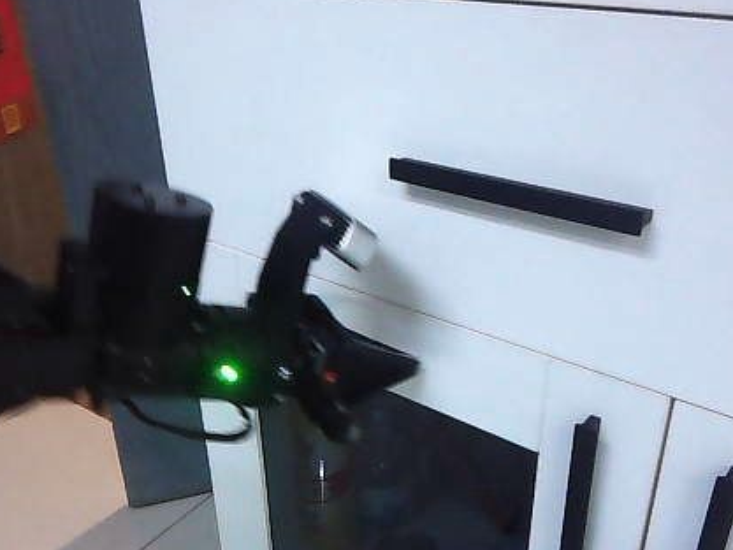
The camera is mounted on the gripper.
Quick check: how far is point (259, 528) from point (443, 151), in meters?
0.442
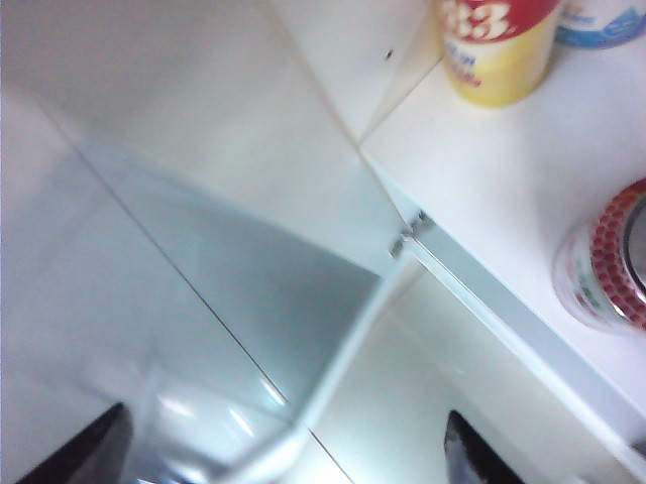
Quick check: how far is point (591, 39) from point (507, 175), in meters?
0.092
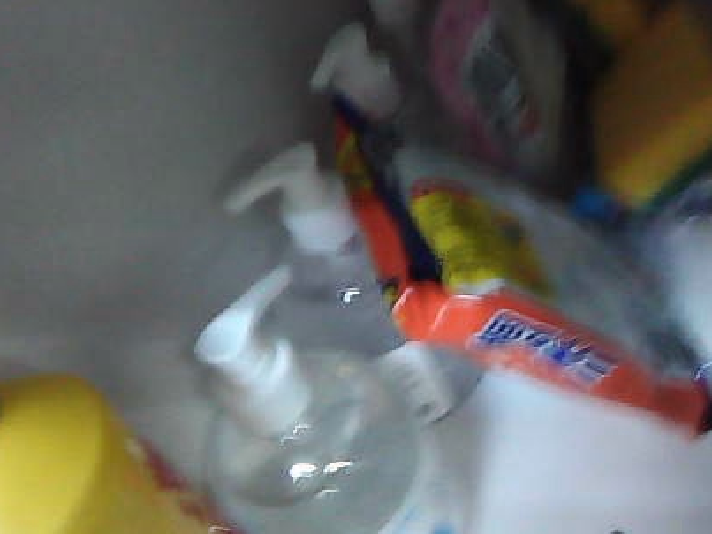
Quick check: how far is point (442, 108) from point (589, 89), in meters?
0.133
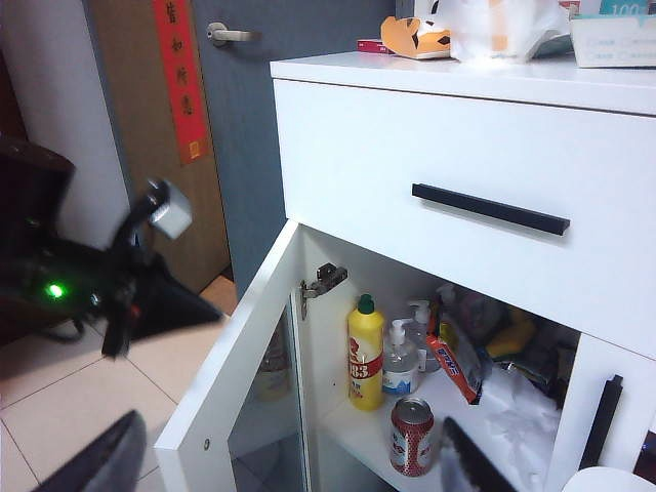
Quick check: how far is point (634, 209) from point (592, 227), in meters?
0.032
